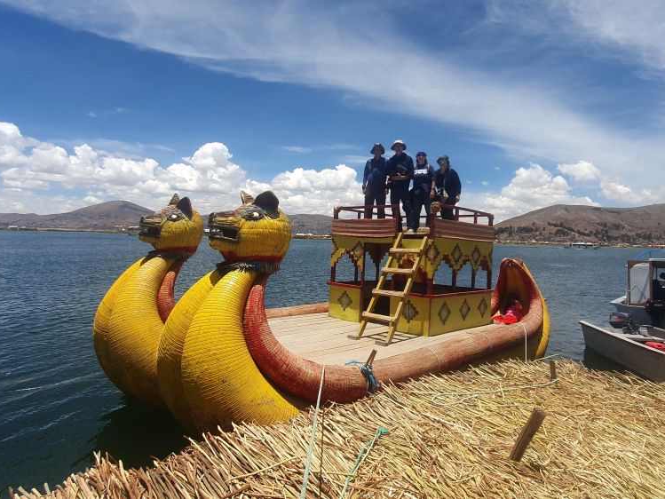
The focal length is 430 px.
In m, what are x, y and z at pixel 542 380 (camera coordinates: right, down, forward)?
(3.86, 2.42, 8.16)

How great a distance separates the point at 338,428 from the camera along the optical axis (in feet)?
16.9

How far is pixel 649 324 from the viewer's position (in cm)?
1722

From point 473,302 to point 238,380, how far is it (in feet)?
26.6

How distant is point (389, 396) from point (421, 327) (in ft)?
13.5

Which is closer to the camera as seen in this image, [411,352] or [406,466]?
[406,466]

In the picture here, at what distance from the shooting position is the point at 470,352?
870 cm

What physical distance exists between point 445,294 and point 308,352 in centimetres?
431

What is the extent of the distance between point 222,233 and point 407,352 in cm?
407

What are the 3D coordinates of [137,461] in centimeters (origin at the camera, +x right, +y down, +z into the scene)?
(-361, 391, 763)

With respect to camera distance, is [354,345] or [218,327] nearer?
[218,327]

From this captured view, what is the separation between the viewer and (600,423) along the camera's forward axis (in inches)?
254

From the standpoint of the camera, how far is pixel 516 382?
25.5ft

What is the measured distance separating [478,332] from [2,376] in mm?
12827

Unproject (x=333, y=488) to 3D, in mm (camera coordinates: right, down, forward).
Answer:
(1, 2223, 3968)

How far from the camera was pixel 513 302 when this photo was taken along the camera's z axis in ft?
47.7

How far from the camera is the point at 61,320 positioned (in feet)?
60.4

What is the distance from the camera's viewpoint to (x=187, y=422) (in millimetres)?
5887

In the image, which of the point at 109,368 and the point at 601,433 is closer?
the point at 601,433

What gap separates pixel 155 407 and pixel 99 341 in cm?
169

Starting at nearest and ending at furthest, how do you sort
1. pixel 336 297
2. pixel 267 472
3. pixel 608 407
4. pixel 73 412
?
pixel 267 472, pixel 608 407, pixel 73 412, pixel 336 297

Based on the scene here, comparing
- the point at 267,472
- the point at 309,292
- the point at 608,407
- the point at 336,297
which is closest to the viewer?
the point at 267,472

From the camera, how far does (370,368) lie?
21.7 ft
